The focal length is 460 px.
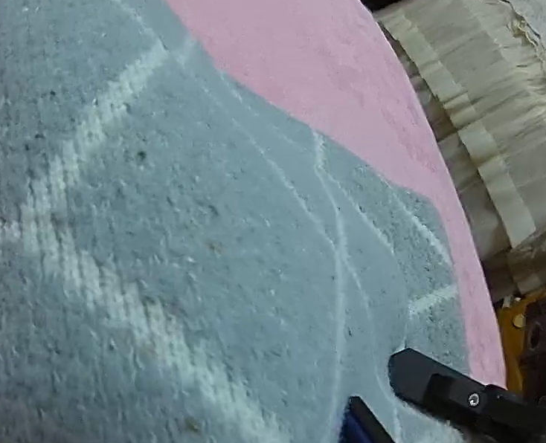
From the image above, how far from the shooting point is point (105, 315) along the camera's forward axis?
67 mm

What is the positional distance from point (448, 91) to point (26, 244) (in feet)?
3.83

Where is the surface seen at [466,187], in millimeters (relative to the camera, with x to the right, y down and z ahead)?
(473, -90, 1039)

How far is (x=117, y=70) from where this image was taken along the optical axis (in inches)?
3.58

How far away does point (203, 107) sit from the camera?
4.01 inches

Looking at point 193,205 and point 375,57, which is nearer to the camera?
point 193,205

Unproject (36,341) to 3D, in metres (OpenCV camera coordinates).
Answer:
(-0.036, 0.019, 0.062)

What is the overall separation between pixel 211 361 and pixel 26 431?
0.106 ft

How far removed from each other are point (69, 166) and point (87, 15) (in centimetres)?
4.4

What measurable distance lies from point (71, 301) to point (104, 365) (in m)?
0.01

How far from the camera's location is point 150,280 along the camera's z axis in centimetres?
7.2

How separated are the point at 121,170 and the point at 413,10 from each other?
51.68 inches

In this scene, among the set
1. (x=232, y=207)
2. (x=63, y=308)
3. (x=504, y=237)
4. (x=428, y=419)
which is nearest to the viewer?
(x=63, y=308)

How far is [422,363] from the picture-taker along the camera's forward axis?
0.18 m

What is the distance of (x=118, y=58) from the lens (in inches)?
3.66

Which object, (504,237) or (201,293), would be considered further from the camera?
(504,237)

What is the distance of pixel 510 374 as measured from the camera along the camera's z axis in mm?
967

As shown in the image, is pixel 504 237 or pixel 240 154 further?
pixel 504 237

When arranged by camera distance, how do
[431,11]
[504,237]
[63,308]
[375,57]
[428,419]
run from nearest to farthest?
1. [63,308]
2. [428,419]
3. [375,57]
4. [504,237]
5. [431,11]

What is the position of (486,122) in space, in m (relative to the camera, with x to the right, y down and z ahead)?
(0.528, -0.244, 1.010)

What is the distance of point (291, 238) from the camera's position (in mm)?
100

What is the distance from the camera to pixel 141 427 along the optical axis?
0.205ft
